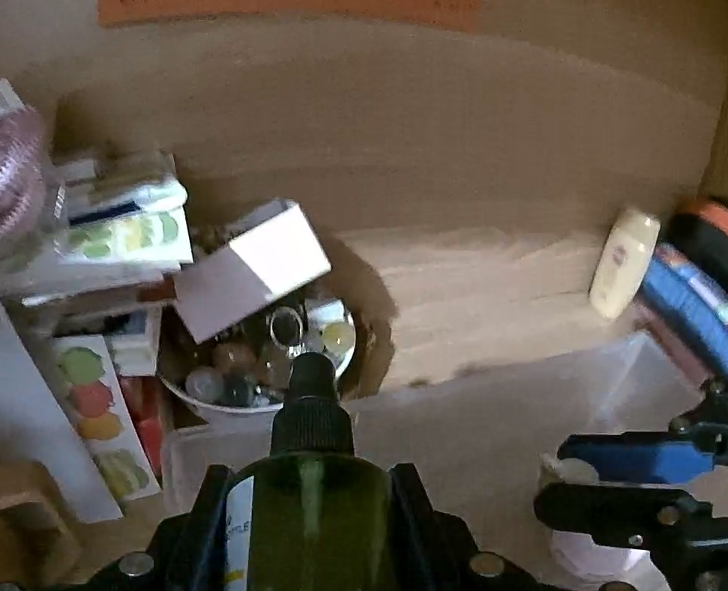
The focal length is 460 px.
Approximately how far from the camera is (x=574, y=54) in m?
0.269

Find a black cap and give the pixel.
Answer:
[312,424]

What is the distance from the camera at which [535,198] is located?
33.1 cm

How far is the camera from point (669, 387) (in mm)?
213

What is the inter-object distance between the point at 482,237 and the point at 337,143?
13.5 cm

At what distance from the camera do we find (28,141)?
5.08 inches

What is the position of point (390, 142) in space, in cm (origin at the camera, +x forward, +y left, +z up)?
(26.8, -1.7, 9.2)

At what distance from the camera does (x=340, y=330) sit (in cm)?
23.9

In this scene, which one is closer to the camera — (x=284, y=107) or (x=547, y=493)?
(x=547, y=493)

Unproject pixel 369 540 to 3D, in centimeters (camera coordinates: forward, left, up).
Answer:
(8.1, -0.2, -4.7)

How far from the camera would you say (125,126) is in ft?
0.667

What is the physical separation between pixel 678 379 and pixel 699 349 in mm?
146

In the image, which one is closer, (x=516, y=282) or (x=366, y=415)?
(x=366, y=415)

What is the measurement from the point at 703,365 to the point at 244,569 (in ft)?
1.269

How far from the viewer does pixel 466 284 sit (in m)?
0.352

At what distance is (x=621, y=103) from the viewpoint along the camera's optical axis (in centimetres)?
30.6

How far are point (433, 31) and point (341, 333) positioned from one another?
0.599 feet

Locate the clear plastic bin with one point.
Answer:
[636, 371]

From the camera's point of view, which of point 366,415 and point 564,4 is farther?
point 564,4
